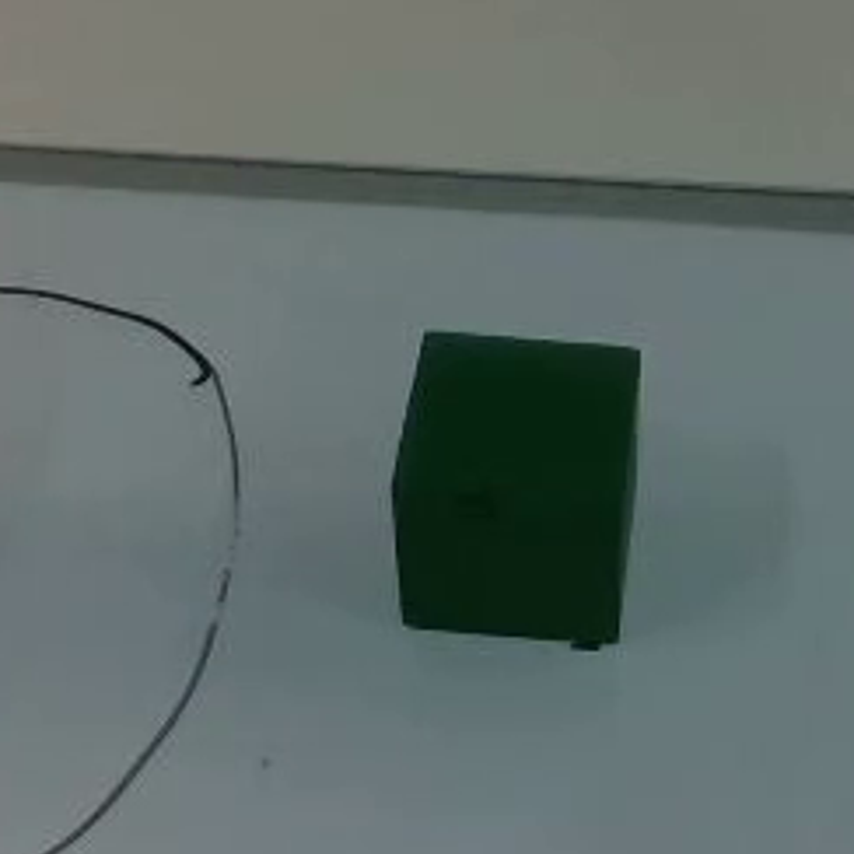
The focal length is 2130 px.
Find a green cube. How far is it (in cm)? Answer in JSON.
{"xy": [512, 484], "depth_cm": 44.9}
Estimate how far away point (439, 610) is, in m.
0.482
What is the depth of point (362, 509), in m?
0.515
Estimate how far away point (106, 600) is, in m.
0.496
